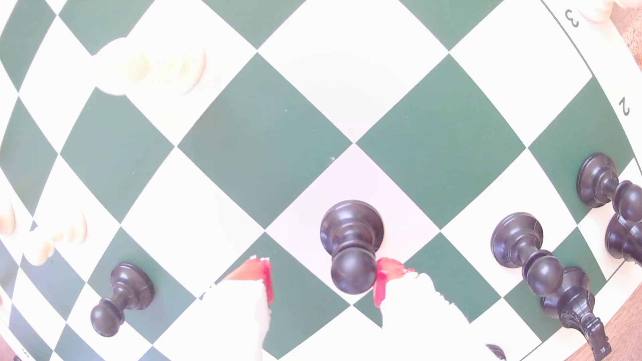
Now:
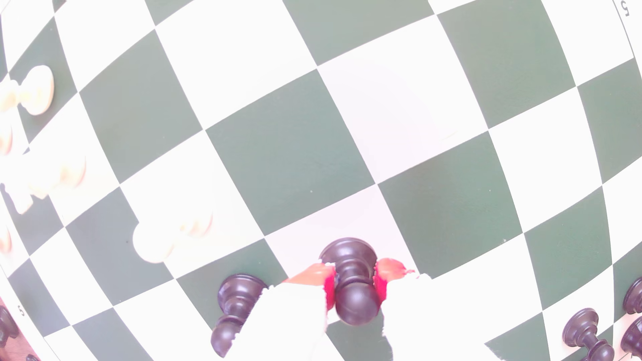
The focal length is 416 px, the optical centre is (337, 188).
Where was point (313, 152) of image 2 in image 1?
[123, 140]
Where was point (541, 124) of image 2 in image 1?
[319, 19]
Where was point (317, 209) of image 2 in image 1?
[144, 187]
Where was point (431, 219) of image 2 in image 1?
[238, 162]
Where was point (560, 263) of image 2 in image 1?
[432, 166]
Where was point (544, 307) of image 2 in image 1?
[443, 225]
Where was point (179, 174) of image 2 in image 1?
[58, 195]
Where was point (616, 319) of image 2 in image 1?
[578, 218]
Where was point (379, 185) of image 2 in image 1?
[179, 147]
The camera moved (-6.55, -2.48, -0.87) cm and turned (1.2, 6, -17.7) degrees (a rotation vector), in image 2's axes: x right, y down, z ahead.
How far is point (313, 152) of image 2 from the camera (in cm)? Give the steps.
Same point in image 1: (123, 140)
Lens distortion: too large to triangulate
Depth: about 11.7 cm
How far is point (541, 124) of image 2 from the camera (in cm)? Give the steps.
Same point in image 1: (319, 19)
Lens distortion: too large to triangulate
Depth: about 11.3 cm
